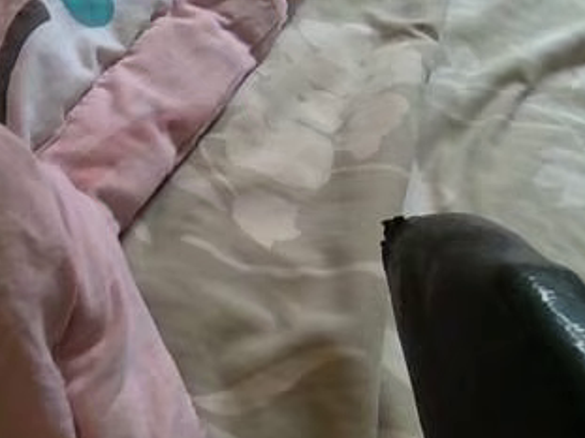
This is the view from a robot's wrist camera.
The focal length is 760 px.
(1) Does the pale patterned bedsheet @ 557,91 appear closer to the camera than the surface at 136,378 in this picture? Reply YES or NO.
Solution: NO.
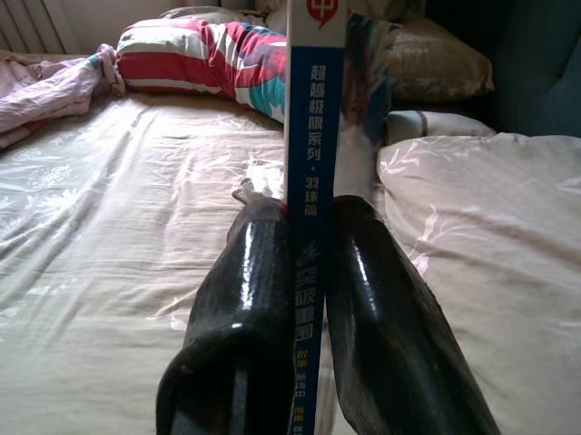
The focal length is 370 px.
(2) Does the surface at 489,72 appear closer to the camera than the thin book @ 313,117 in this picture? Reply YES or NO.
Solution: NO.
